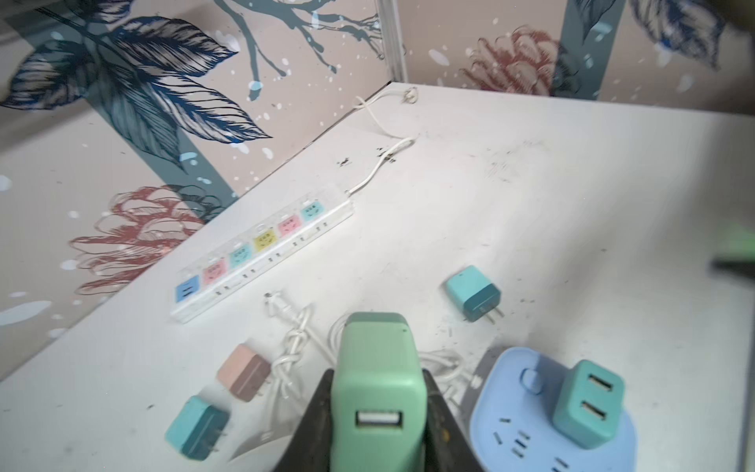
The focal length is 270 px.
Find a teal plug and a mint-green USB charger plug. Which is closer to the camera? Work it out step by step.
Teal plug: pixel (591, 397), depth ≈ 17.1 cm
Mint-green USB charger plug: pixel (378, 390), depth ≈ 7.0 cm
Comparison: 7.0 < 17.1
Closer: mint-green USB charger plug
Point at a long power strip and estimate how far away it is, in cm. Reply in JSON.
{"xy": [234, 264], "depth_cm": 40.0}
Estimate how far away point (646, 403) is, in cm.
21.8
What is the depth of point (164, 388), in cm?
33.1
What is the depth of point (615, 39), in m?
0.459
